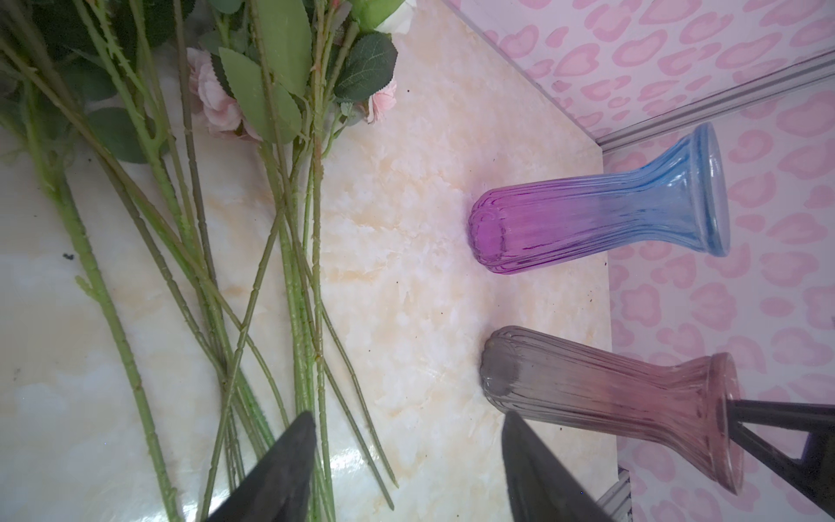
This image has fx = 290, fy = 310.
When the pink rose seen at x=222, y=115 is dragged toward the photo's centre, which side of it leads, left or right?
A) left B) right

B

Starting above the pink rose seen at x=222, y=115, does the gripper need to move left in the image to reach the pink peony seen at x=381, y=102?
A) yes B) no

B

